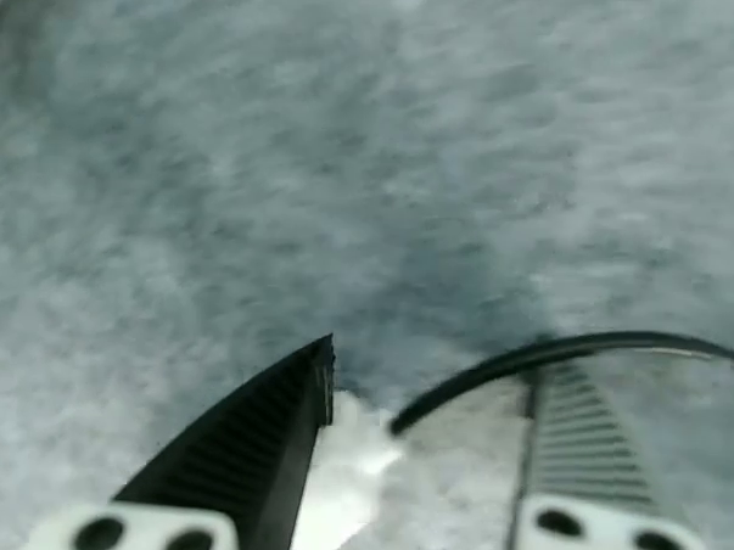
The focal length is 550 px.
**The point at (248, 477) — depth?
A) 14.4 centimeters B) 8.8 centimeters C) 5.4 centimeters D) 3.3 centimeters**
B)

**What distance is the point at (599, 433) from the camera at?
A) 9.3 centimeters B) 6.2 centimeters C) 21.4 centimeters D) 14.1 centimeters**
A)

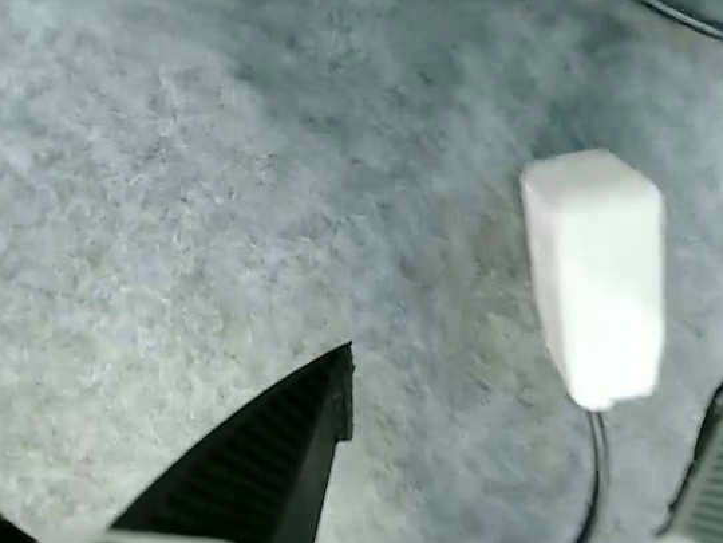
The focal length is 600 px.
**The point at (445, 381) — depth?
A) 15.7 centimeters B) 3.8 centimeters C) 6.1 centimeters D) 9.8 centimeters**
A)

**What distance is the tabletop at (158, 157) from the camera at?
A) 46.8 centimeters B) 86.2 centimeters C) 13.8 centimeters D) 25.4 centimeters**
C)

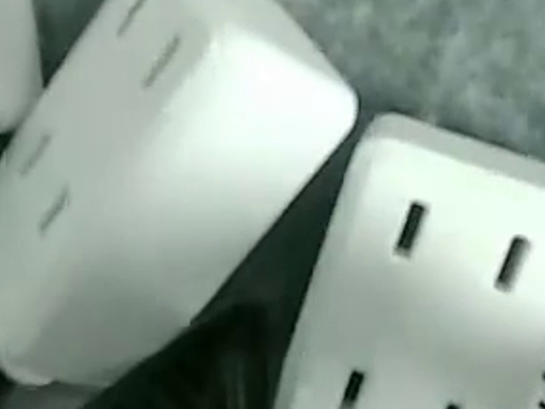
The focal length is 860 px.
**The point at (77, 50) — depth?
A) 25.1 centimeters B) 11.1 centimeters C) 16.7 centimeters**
B)

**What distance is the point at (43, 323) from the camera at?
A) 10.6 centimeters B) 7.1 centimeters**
A)

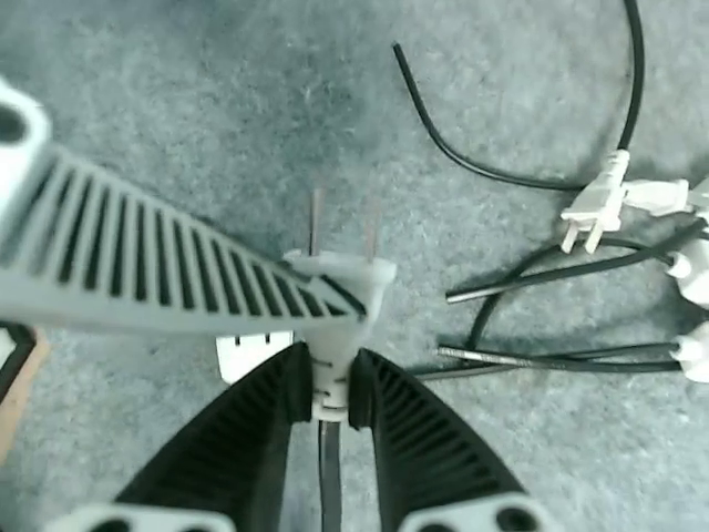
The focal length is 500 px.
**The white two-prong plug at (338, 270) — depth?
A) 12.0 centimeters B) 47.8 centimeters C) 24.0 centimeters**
A)

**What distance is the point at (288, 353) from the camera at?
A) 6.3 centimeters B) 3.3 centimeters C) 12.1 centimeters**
C)

